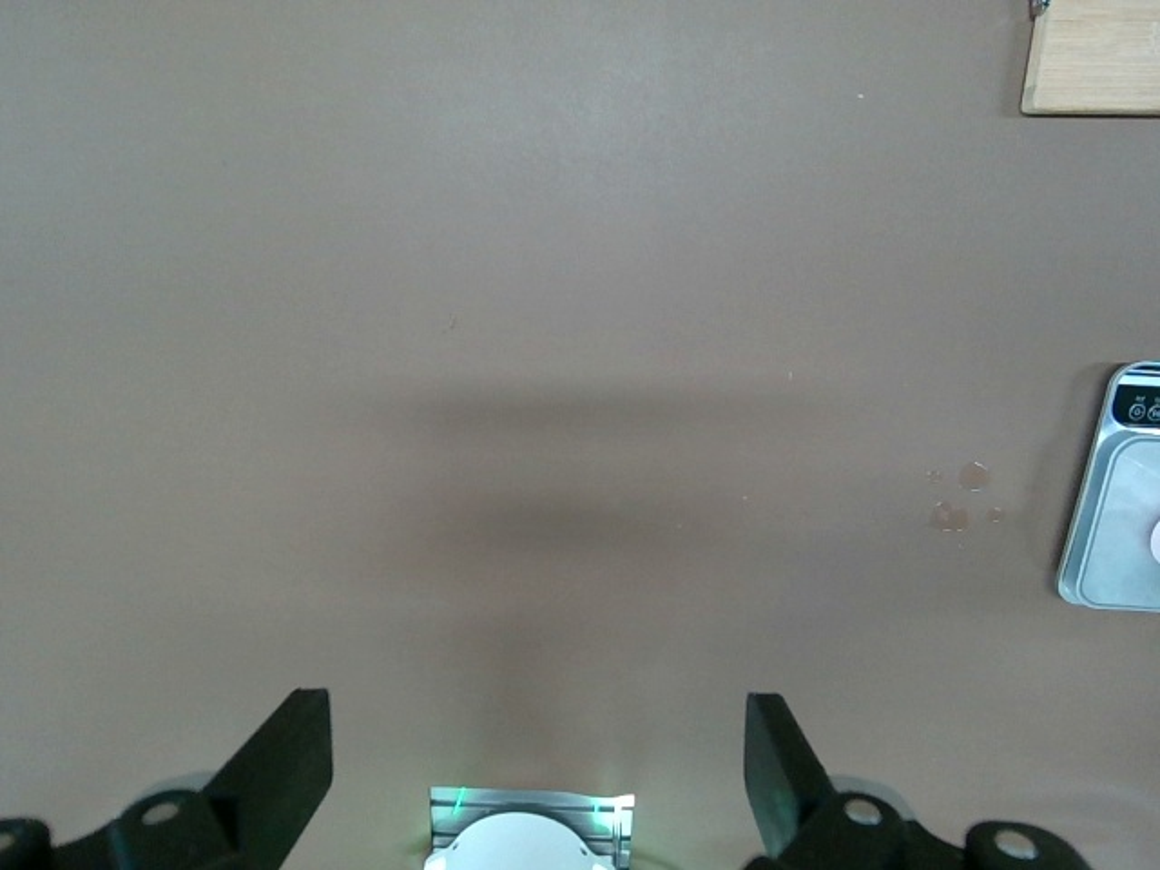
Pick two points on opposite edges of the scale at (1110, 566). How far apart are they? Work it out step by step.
Actual size ≈ 18.5 cm
Opposite edges: (1109, 381), (1109, 608)
Size in the image = 608 - 381 = 227 px
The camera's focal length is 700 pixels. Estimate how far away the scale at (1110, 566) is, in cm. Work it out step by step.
Distance = focal length · actual size / size in the image = 700 · 18.5 / 227 = 57.0 cm
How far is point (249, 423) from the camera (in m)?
0.568
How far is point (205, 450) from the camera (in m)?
0.576
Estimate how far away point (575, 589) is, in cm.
60.5
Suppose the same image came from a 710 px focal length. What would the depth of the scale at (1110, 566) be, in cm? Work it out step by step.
Distance = focal length · actual size / size in the image = 710 · 18.5 / 227 = 57.9 cm
